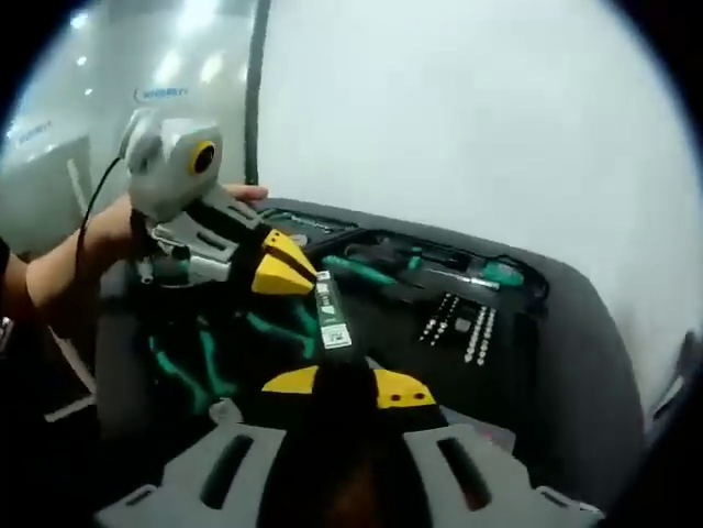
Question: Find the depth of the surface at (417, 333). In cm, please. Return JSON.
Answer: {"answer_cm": 16.2}

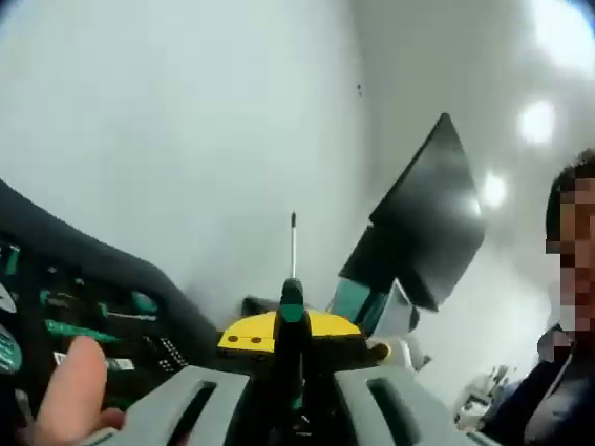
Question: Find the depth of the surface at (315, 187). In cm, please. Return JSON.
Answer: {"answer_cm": 132.0}

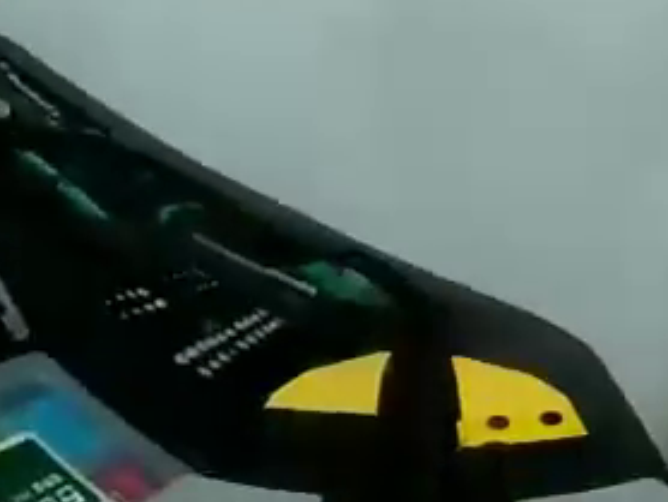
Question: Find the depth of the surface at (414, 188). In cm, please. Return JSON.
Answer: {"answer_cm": 59.3}

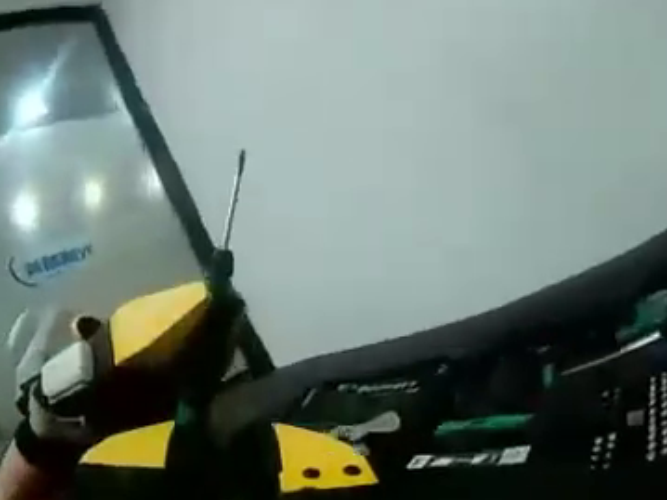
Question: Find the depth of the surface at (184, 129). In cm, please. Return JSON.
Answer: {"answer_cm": 104.2}

